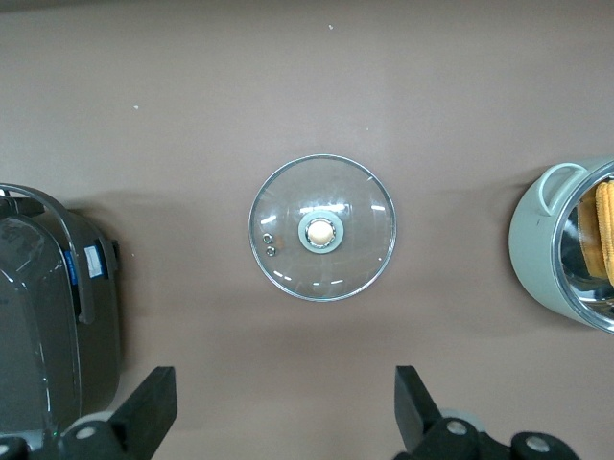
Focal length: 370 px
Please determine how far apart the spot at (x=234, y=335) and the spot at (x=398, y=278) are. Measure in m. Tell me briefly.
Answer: Approximately 0.292 m.
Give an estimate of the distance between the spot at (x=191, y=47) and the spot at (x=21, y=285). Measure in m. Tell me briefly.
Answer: Best guess: 0.423 m.
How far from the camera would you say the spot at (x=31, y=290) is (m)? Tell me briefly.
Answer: The depth is 0.450 m.
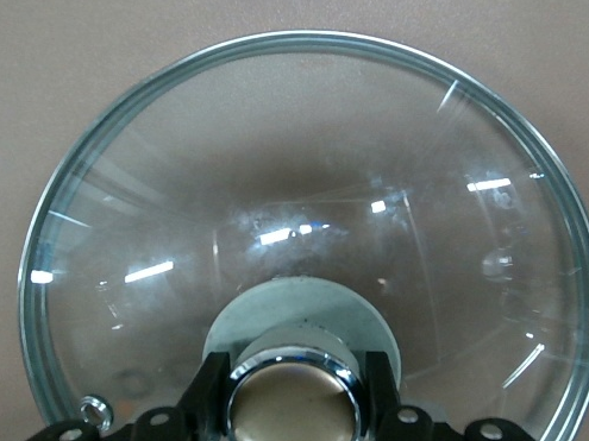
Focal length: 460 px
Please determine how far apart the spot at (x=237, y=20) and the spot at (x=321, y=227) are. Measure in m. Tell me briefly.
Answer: Approximately 0.088 m.
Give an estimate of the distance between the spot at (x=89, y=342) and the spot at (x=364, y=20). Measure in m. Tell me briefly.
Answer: Best guess: 0.178 m.
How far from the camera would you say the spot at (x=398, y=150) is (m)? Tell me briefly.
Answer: The depth is 0.184 m.
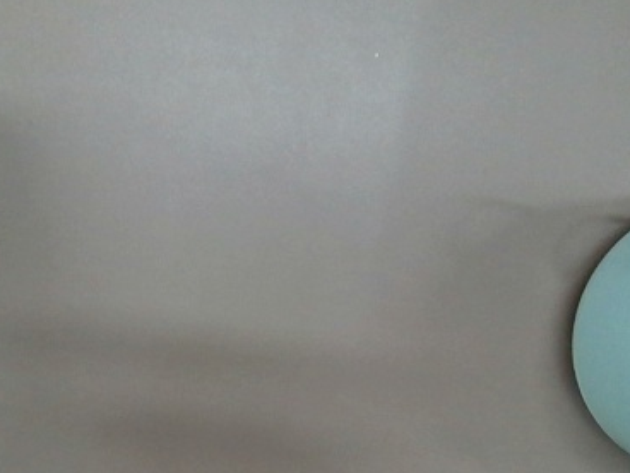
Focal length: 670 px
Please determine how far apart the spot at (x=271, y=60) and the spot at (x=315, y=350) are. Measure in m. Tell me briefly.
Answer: Approximately 0.258 m.
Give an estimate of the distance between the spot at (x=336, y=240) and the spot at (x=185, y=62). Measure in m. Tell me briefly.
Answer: Best guess: 0.203 m.
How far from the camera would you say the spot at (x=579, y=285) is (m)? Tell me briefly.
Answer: The depth is 0.629 m.
